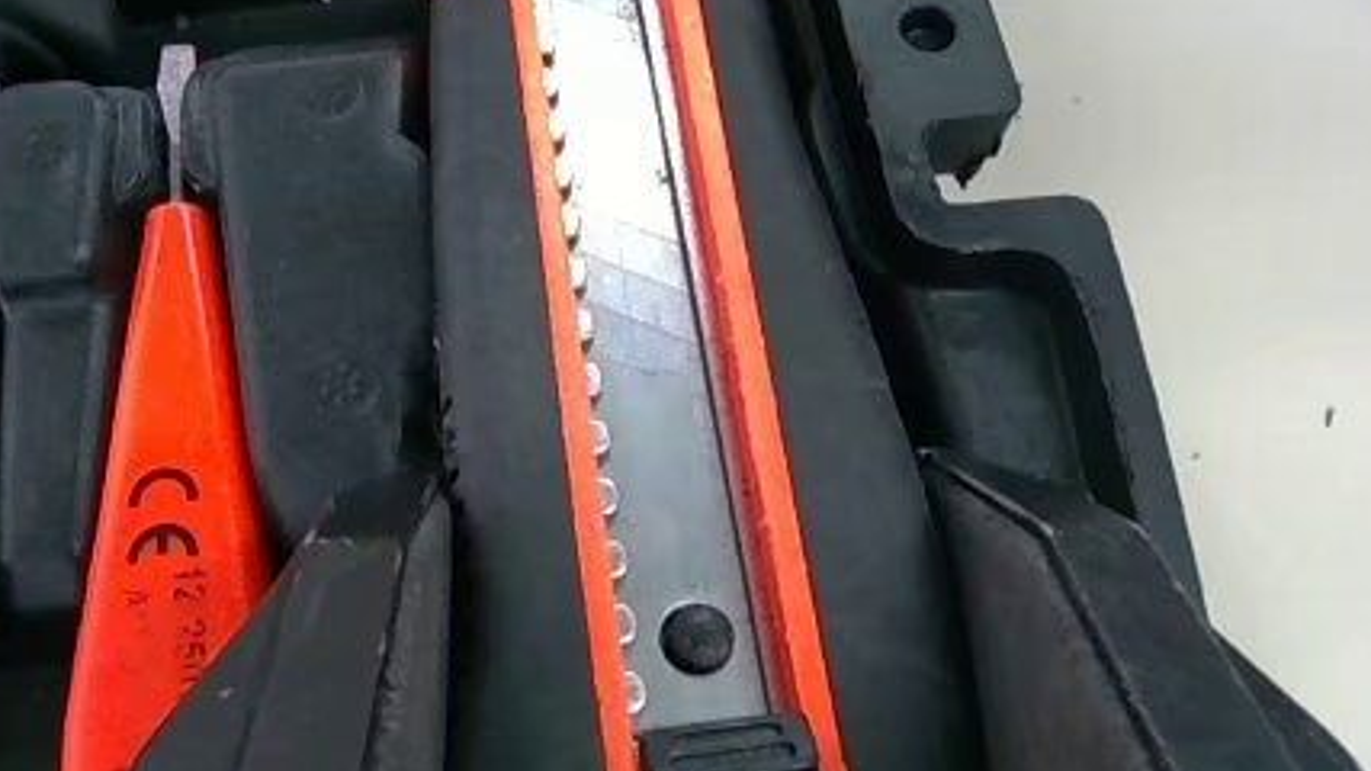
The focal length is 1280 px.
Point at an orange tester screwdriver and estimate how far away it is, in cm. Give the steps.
Position in the image: (178, 570)
Endpoints: (105, 487), (255, 508)
Size in the image = √((255 - 105)² + (508 - 487)²) = 151 px
Real size ≈ 1.2 cm
Distance from the camera = focal length × real size / size in the image = 1280 × 1.2 / 151 = 10.2 cm
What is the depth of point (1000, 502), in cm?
8.3
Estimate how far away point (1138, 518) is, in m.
0.10
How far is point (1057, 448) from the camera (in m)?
0.10
